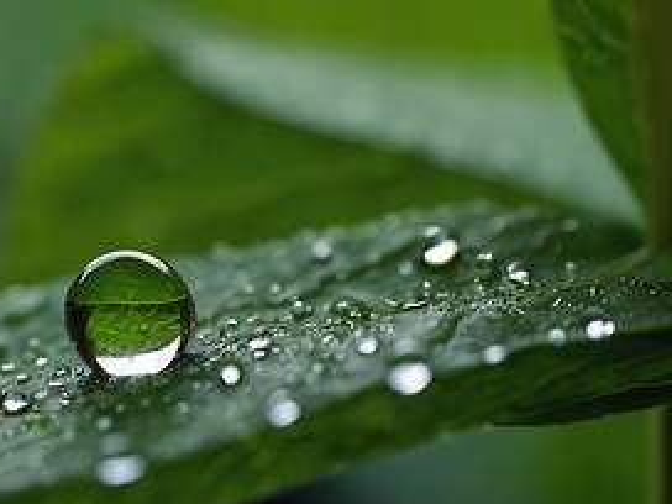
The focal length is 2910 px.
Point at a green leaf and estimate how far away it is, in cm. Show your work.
Position in the image: (275, 147)
Edge pixels: (23, 166), (586, 132)
Apparent size = √((586 − 23)² + (166 − 132)²) = 564 px
Real size ≈ 2.9 cm
Distance = focal length × real size ÷ apparent size = 2910 × 2.9 ÷ 564 = 15.0 cm
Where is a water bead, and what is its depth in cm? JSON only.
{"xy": [129, 315], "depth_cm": 10.1}
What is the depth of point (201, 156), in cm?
15.5
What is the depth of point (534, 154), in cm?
14.3
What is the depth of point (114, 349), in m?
0.099
